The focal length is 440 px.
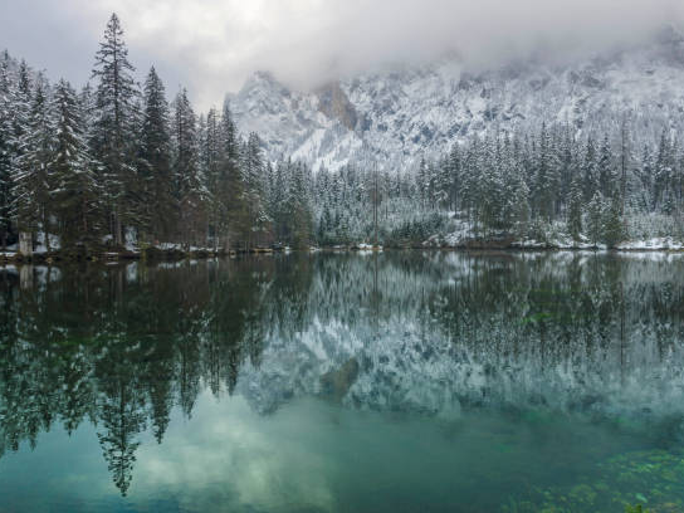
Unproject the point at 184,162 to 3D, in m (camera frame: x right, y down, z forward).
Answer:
(-18.08, -10.72, 50.31)

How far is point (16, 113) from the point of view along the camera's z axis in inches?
1738

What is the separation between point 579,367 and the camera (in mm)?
9852

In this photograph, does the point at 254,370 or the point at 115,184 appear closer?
the point at 254,370

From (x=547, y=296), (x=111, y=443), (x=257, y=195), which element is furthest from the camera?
(x=257, y=195)

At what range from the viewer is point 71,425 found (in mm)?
6944

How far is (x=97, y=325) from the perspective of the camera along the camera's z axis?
13.6 meters

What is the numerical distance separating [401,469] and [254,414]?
308cm

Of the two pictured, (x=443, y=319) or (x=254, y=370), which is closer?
(x=254, y=370)

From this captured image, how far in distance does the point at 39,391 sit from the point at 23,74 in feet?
174

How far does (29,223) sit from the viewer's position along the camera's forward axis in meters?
38.1

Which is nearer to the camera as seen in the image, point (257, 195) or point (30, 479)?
point (30, 479)

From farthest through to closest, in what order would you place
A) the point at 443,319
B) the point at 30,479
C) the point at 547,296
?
1. the point at 547,296
2. the point at 443,319
3. the point at 30,479

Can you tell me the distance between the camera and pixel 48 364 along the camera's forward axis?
384 inches

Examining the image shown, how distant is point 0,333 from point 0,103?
44977 millimetres

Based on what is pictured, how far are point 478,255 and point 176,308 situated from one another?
5187 cm

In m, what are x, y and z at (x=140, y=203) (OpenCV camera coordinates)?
(-19.44, -5.14, 42.31)

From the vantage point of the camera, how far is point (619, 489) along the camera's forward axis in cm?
523

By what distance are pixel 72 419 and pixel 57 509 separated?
2513mm

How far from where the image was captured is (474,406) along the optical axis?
791 centimetres

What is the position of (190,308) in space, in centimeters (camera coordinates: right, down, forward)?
(-578, 199, 1676)

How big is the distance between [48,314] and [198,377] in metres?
9.05

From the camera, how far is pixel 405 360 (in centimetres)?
1093
